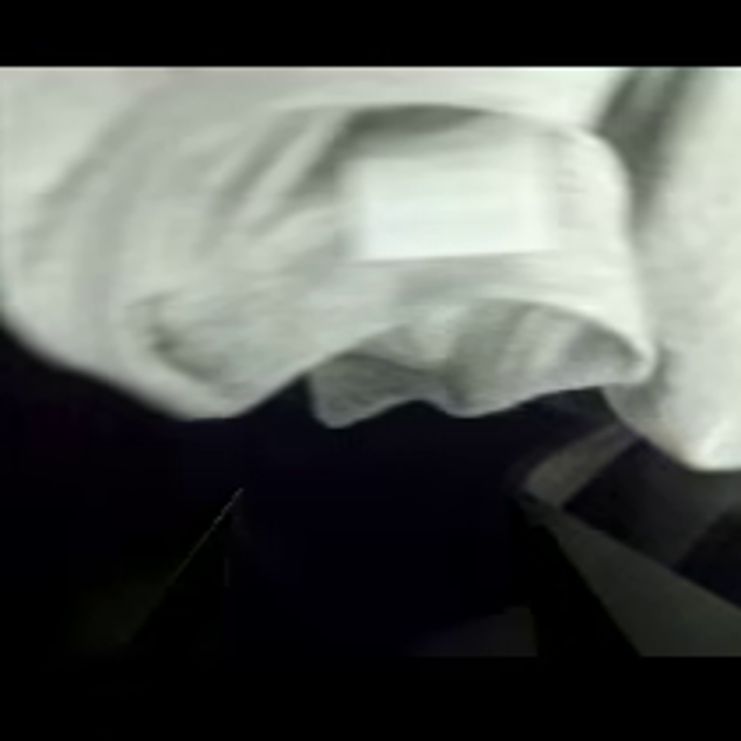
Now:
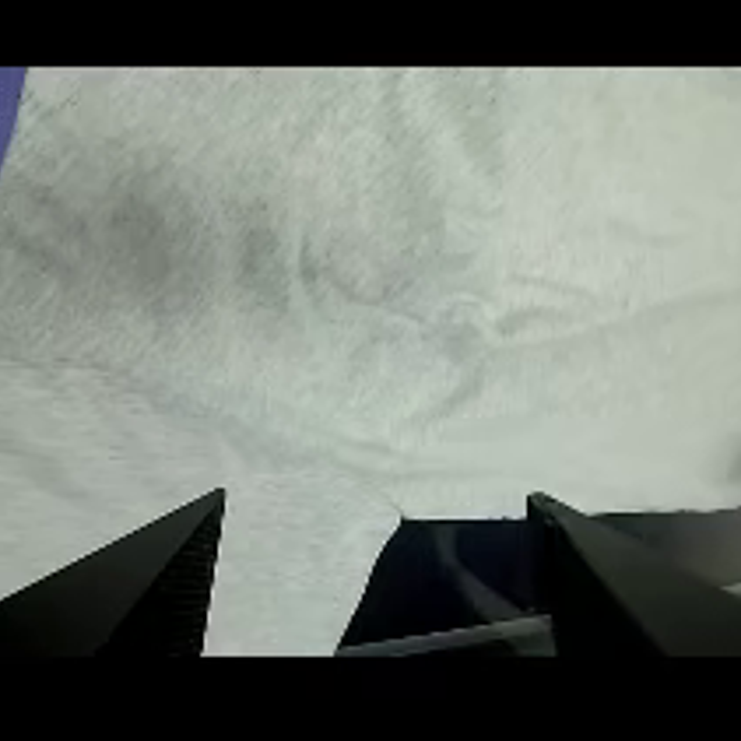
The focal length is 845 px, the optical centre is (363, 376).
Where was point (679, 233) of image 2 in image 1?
out of view
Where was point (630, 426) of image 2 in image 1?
out of view
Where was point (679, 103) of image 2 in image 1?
out of view
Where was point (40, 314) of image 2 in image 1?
out of view
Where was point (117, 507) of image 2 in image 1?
out of view
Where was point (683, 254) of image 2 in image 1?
out of view
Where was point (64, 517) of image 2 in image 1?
out of view
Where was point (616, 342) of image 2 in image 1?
out of view
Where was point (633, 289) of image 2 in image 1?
out of view
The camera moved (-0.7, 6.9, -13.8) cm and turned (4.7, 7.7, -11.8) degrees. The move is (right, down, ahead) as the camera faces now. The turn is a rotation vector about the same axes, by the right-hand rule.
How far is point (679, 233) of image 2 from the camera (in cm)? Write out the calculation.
Match in image 1: out of view, so can't triangulate
Depth ~ 50.6 cm
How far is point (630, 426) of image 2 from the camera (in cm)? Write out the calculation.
Match in image 1: out of view, so can't triangulate
Depth ~ 54.6 cm
